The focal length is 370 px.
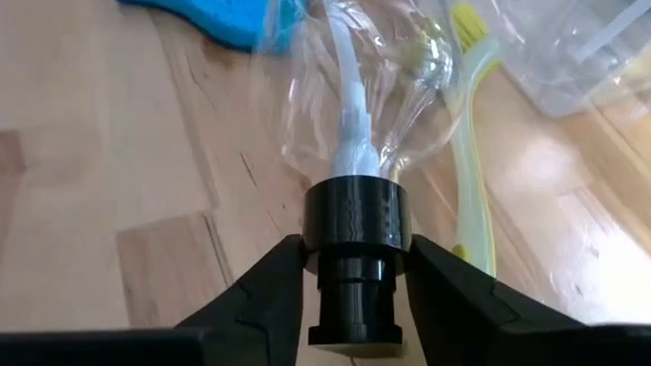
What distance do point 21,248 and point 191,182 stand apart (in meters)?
0.069

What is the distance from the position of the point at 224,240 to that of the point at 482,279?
11.4 cm

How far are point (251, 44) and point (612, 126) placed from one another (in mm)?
249

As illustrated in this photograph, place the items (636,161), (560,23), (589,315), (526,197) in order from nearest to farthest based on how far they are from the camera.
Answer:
1. (589,315)
2. (526,197)
3. (636,161)
4. (560,23)

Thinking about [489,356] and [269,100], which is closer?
[489,356]

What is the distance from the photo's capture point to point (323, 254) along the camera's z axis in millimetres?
92

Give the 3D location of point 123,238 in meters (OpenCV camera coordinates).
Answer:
(-0.084, 0.023, 0.152)

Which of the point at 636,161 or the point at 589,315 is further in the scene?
the point at 636,161

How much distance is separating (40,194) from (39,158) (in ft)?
0.063

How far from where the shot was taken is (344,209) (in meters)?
0.092

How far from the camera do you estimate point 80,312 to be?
13.5 centimetres

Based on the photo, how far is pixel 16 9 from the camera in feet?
0.670

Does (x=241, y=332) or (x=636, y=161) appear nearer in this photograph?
(x=241, y=332)

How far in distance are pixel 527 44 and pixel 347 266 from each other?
0.885ft

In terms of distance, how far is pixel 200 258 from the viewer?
15.3cm

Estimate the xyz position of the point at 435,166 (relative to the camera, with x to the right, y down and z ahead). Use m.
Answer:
(0.061, -0.009, 0.205)

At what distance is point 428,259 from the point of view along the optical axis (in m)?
0.085

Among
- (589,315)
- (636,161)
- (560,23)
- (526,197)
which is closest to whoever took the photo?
(589,315)

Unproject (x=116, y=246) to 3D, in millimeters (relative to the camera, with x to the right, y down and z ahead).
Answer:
(-86, 26, 150)

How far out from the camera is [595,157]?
233 mm

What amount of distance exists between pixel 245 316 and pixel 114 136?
152mm

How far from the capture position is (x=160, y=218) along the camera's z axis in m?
0.159

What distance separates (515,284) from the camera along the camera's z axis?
17.6cm
